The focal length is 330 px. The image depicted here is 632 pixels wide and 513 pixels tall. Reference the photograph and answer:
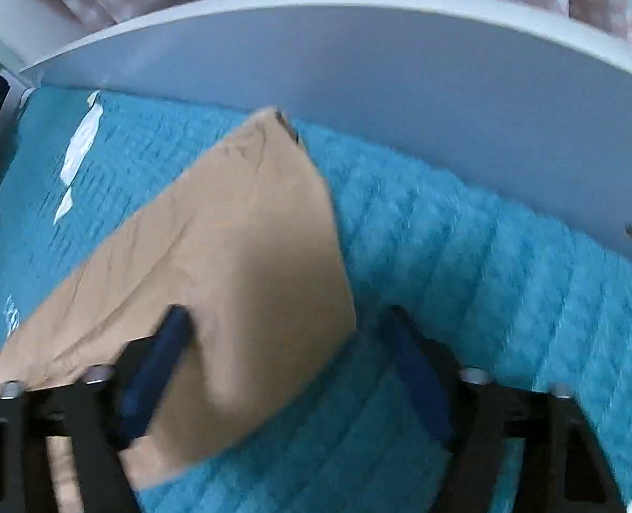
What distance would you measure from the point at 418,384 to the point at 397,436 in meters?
0.030

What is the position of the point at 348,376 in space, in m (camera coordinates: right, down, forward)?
(0.012, 0.044, 0.116)

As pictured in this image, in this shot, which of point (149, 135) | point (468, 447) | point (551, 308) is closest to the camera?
point (468, 447)

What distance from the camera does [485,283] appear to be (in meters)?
0.110

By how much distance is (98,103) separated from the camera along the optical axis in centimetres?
24.8

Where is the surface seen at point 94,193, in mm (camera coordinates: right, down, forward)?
(-160, -44, 198)

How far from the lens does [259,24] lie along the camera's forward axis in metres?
0.088

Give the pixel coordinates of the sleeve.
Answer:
(230, 252)

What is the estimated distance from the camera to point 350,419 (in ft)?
0.364

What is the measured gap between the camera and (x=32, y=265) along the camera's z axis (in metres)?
0.213

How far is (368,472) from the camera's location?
102 mm

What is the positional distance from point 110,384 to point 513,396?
107 millimetres

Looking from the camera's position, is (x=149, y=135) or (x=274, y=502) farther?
(x=149, y=135)

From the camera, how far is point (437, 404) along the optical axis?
0.257ft

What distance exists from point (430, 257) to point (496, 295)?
0.097 ft

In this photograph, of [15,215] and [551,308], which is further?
[15,215]

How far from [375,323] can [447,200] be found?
0.055 meters

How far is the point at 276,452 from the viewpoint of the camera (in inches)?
4.51
